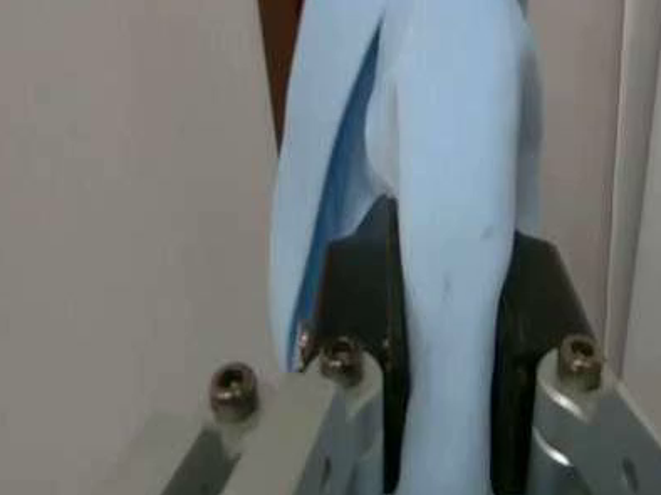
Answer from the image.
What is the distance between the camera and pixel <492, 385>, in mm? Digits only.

100

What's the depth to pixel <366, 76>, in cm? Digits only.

13.2

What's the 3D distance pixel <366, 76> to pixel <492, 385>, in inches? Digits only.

2.5

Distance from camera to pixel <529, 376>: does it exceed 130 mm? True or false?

False

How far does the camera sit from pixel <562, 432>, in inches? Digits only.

3.3

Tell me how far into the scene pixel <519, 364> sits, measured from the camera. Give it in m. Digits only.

0.093

